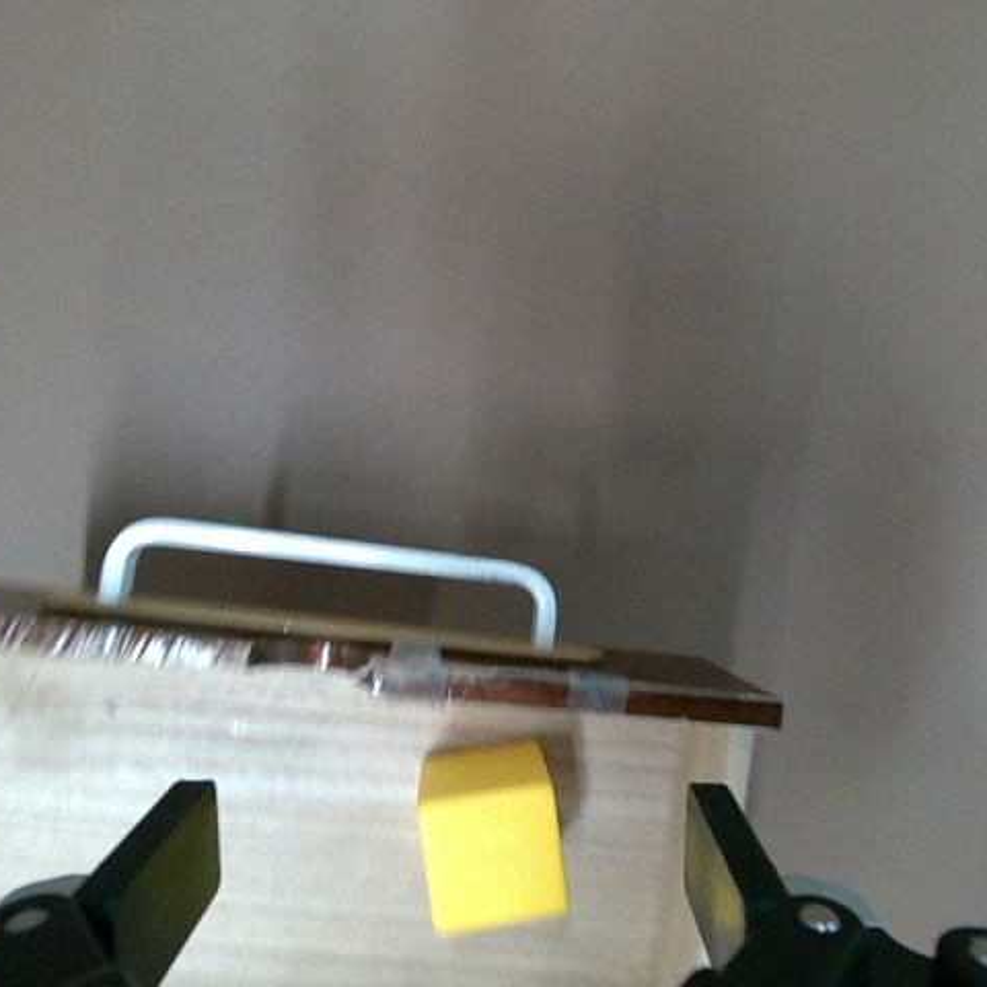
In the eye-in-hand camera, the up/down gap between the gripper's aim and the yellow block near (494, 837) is 7.0 cm down.
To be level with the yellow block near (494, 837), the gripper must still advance 11.9 cm.
